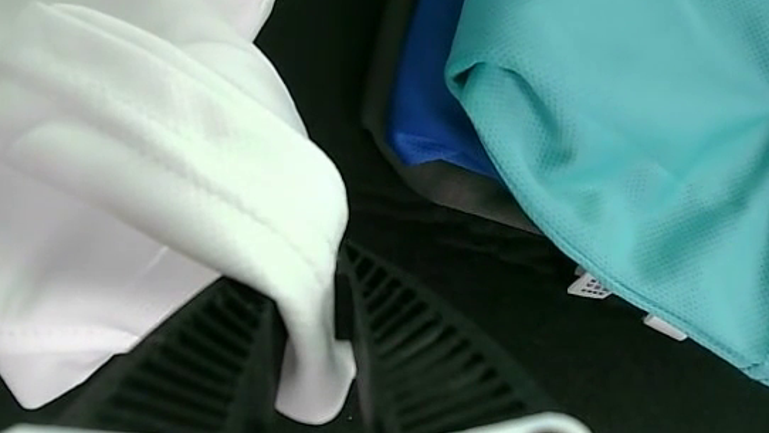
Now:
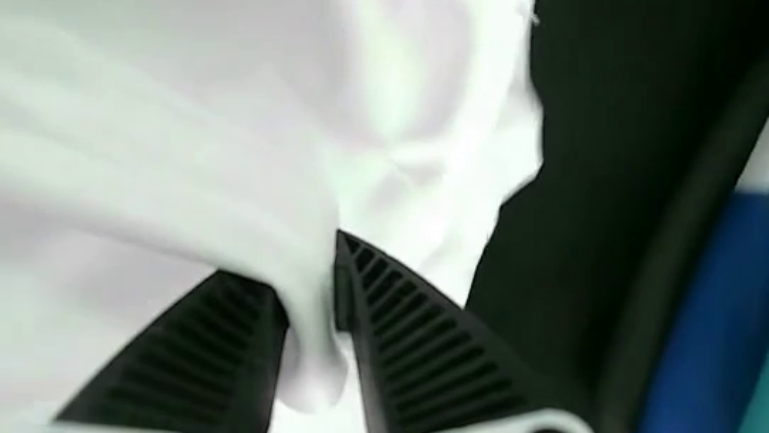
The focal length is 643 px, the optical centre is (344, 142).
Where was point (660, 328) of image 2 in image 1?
[387, 56]
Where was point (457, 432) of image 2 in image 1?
on the gripper
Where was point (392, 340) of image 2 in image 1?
on the gripper
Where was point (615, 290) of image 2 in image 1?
[353, 44]
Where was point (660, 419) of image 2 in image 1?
[389, 110]
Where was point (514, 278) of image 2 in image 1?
[270, 33]
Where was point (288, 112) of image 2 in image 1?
out of view
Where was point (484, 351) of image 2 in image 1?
on the gripper
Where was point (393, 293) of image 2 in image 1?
on the gripper
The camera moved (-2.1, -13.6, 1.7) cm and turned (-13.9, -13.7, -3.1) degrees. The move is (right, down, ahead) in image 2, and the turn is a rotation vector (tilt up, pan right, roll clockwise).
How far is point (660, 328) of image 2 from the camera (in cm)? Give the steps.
In image 1: (387, 56)
Lens distortion: small
With the camera's turn undone = (387, 56) rotated by (13.9, 13.7, 3.1) degrees = (566, -114)
Disparity in y = -114 - 328 = -442 px
Pixels from centre = -114 - 142 = -256 px
Depth = (focal length · move down - pixels from centre · move ahead) / disparity = (643 · (-13.6) - (-256) · 1.7) / (-442) = (-8744.8 - (-435.2)) / (-442) = -8309.6 / (-442) = 18.8 cm
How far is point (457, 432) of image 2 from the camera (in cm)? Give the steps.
In image 1: it moves with the camera, so can't triangulate
Depth ≈ 7.9 cm
